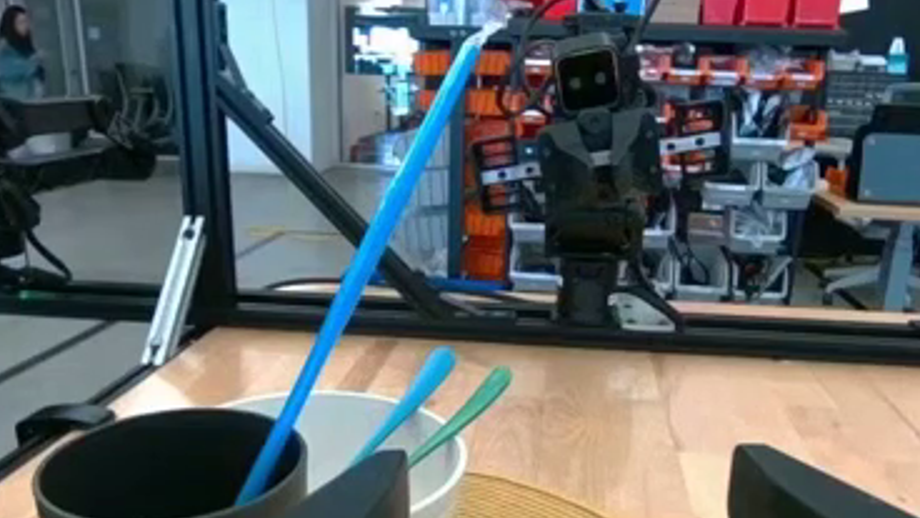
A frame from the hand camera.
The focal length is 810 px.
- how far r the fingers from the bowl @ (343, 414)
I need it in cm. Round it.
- 34 cm
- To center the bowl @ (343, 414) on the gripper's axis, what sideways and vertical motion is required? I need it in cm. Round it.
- left by 9 cm; down by 14 cm
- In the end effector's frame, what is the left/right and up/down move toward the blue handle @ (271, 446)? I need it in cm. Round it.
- left by 8 cm; down by 7 cm
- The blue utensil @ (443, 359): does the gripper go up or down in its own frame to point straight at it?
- down
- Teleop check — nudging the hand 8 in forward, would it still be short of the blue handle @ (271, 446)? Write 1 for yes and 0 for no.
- 0
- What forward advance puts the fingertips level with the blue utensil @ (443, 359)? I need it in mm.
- 301 mm
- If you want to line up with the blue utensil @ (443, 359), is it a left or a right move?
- left
